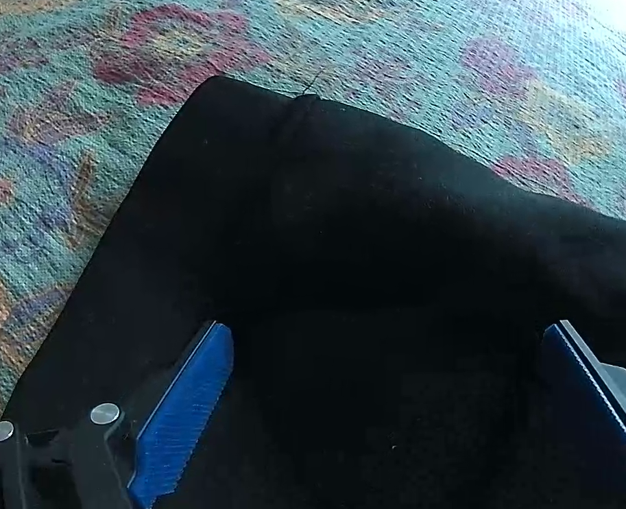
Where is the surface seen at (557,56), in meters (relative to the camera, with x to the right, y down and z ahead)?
(0.179, -0.147, 0.248)

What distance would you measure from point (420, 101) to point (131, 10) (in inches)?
5.81

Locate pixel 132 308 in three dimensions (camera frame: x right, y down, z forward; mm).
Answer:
(-50, 15, 107)

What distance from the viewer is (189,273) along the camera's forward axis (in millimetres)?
115

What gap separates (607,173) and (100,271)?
253 millimetres

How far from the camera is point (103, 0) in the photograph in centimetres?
16.1

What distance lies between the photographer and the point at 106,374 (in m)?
0.097

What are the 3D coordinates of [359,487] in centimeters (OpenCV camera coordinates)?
(1.0, 6.5, 10.3)

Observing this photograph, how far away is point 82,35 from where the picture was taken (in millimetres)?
150

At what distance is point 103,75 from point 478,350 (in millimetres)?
173

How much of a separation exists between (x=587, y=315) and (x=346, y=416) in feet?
0.297

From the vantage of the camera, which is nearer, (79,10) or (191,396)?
(191,396)

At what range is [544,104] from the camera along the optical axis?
0.211 meters

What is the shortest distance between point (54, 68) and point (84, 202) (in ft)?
0.231

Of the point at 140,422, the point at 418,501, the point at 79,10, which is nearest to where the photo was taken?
the point at 140,422

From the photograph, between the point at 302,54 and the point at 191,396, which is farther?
the point at 302,54

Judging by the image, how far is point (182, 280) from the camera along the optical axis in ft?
0.374

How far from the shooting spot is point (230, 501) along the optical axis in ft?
0.315

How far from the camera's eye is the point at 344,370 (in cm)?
11.4

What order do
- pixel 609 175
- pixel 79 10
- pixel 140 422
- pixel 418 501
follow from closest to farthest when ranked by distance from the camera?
1. pixel 140 422
2. pixel 418 501
3. pixel 79 10
4. pixel 609 175

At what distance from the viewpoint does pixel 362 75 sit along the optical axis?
0.586 feet

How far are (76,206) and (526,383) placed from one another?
15.5 cm

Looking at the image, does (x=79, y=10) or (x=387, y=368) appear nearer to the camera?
(x=387, y=368)
